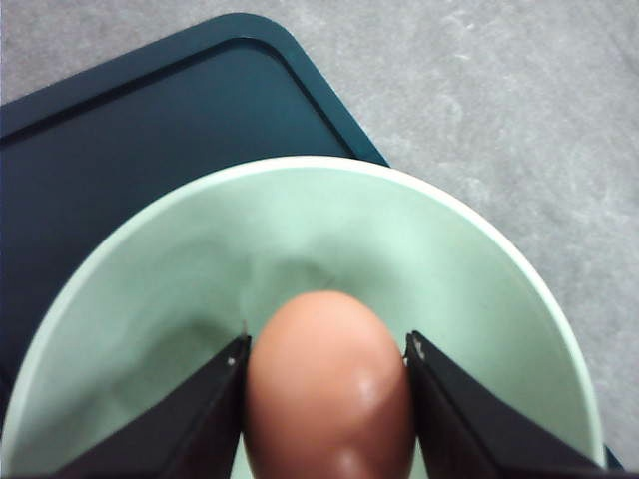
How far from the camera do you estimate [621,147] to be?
0.229 m

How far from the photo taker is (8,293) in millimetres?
153

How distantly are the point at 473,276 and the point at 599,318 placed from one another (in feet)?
0.299

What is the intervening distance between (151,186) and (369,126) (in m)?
0.096

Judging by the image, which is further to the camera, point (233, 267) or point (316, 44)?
point (316, 44)

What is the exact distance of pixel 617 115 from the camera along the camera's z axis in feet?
0.772

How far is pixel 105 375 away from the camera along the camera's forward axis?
0.121 meters

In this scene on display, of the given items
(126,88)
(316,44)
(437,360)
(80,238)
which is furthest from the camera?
(316,44)

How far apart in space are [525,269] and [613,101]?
0.528 ft

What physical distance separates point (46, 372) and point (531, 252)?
0.182 metres

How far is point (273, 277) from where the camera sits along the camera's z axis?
15.8 cm

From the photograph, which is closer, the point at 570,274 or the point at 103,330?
the point at 103,330

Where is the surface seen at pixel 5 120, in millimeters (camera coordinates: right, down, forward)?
(-120, -44, 167)

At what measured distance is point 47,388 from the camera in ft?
0.333

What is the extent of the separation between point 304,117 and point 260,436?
0.140 m

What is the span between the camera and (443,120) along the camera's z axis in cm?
21.4

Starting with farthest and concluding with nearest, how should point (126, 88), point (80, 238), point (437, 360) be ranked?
point (126, 88)
point (80, 238)
point (437, 360)

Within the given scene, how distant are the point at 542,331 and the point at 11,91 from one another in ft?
0.691

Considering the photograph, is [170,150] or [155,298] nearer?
[155,298]

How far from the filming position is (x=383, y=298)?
0.536ft

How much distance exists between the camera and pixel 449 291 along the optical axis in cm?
15.0

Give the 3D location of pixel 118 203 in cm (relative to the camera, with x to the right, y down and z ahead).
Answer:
(-8.0, -1.3, 17.0)

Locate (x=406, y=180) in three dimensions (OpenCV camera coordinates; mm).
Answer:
(22, -17, 132)
